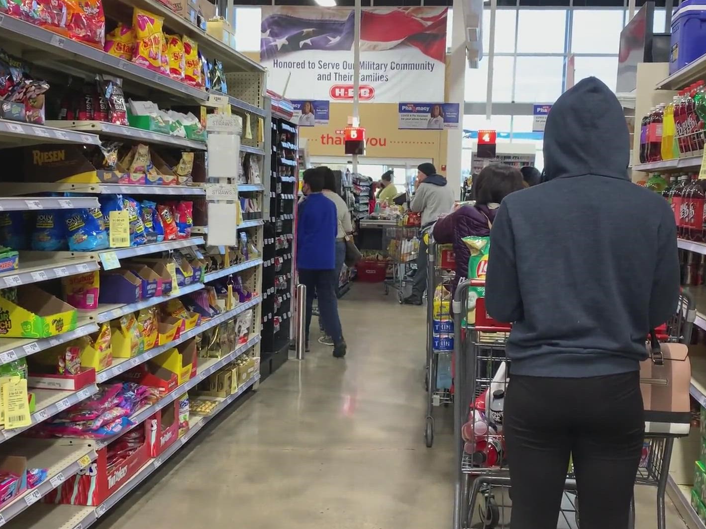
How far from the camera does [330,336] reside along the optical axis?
7321mm

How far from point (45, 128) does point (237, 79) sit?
9.52 ft

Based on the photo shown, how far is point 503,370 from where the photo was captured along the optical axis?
2.60 m

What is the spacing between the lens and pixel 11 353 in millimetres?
2486

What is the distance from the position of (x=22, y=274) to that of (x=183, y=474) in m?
1.75

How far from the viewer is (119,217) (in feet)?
10.3

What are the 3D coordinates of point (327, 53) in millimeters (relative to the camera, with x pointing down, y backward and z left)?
(-4314, -14007, 515)

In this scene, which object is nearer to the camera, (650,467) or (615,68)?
(650,467)

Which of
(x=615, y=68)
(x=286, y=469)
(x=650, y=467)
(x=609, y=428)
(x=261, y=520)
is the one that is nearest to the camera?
(x=609, y=428)

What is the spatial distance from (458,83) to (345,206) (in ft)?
25.0

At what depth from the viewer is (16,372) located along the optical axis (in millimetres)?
2586

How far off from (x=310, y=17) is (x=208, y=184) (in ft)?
35.1

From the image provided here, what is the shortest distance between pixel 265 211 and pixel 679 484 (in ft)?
11.6

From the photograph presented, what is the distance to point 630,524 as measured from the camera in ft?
8.81

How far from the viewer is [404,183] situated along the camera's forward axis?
1728 centimetres

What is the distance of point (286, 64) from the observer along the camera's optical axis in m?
14.1

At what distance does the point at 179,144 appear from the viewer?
3.80 metres

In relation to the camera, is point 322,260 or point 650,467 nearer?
point 650,467

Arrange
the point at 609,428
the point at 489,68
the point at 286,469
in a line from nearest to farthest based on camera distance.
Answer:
the point at 609,428, the point at 286,469, the point at 489,68

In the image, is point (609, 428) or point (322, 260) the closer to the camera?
point (609, 428)

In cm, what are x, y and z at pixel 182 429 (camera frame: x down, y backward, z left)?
(96, -403, 100)

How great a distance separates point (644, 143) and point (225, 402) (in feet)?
10.7

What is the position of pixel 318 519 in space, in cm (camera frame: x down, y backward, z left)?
(125, -336, 17)
